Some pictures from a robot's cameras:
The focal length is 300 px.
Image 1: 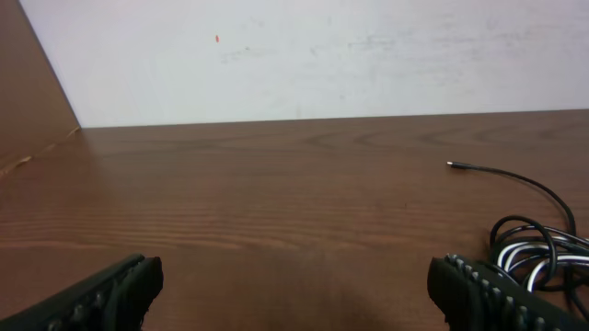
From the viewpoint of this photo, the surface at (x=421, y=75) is 558 millimetres away.
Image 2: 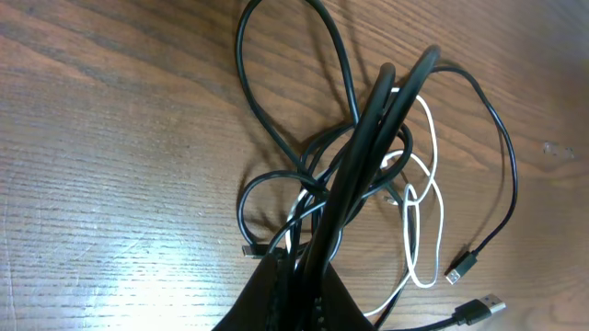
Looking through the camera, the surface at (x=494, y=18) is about 302 millimetres away.
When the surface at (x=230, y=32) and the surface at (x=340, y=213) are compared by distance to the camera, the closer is the surface at (x=340, y=213).
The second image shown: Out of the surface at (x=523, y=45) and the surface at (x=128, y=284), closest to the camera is the surface at (x=128, y=284).
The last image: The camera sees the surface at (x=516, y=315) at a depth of 418 millimetres.
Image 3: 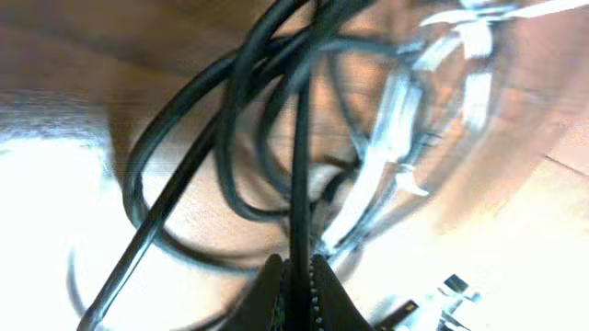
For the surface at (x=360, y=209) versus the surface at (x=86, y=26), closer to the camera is the surface at (x=86, y=26).
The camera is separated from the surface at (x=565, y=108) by 523 millimetres.
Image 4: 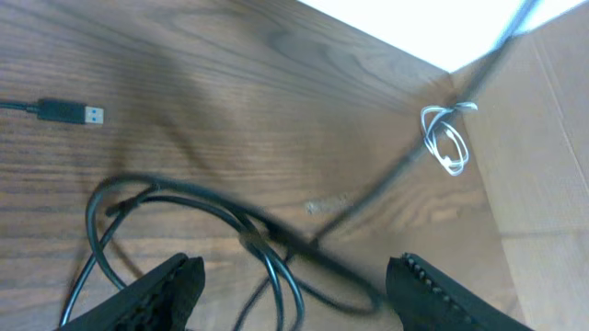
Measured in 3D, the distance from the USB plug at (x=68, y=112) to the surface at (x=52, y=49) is 53 millimetres.
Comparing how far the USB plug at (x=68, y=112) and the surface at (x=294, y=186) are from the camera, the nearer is the USB plug at (x=68, y=112).
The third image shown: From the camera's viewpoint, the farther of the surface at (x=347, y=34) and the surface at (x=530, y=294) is the surface at (x=530, y=294).
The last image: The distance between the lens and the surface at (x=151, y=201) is 242 millimetres.
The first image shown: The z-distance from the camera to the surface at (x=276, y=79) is 577 millimetres.
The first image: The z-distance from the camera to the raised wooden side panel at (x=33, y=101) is 559 millimetres.
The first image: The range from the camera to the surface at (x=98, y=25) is 546 millimetres.
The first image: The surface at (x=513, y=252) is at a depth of 265 millimetres.
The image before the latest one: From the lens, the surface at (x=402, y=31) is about 134 millimetres away.
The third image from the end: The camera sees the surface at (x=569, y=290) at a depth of 474 millimetres.
